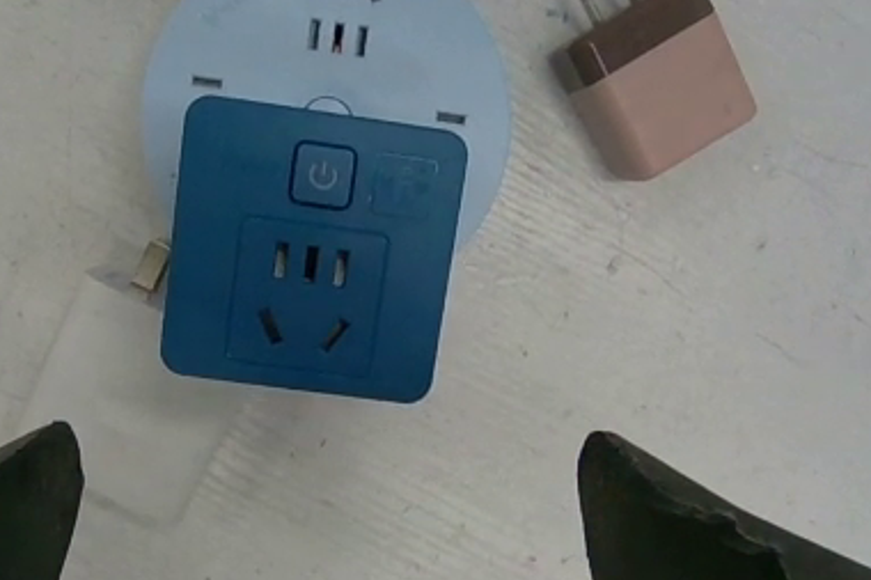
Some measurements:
> Approaching the blue cube socket to sweep it apart from the brown plug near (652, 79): come at it from the right or left, in camera terms?
right
> In a horizontally mirrored copy of this shot, the brown plug sits on which side of the blue cube socket, right or left?
left
